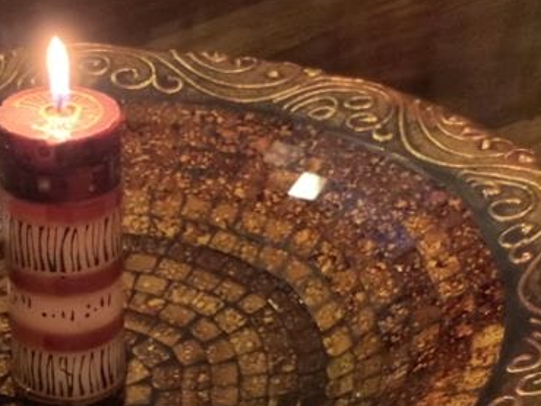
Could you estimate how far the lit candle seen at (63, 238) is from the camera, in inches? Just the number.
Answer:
24.0
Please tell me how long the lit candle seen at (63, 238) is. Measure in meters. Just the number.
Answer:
0.119
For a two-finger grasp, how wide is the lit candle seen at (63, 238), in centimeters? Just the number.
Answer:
3.7
